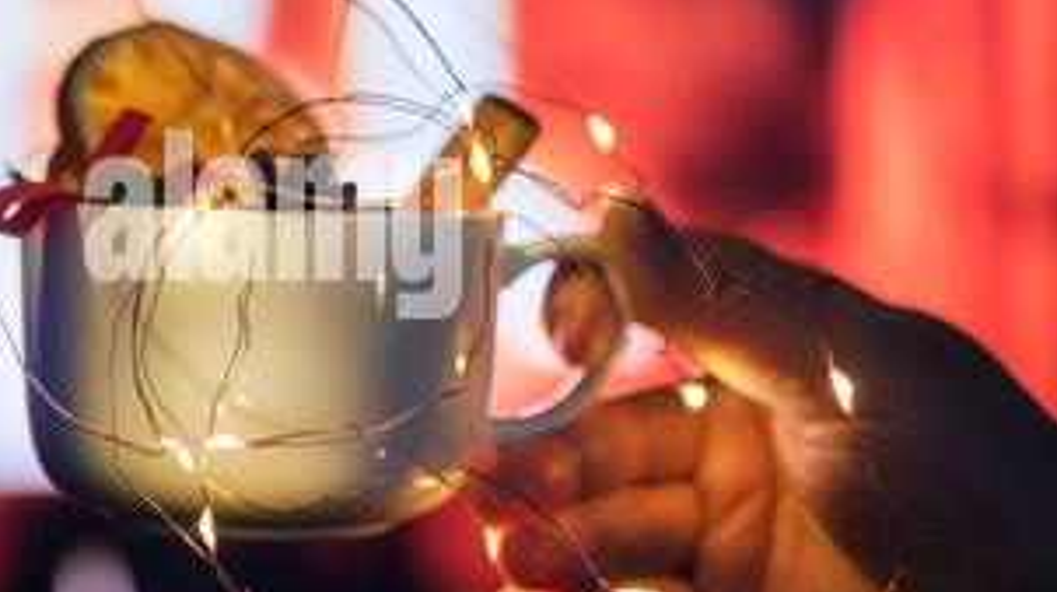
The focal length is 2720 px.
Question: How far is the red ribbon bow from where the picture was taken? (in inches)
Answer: The camera sees the red ribbon bow at a depth of 21.8 inches.

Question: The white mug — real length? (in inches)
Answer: Measured along its longest side, the white mug is about 4.7 inches.

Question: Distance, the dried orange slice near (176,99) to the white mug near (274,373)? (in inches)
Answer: The Euclidean distance from the dried orange slice near (176,99) to the white mug near (274,373) measures 3.3 inches.

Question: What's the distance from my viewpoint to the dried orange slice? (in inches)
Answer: The dried orange slice has a depth from the camera of 23.7 inches.

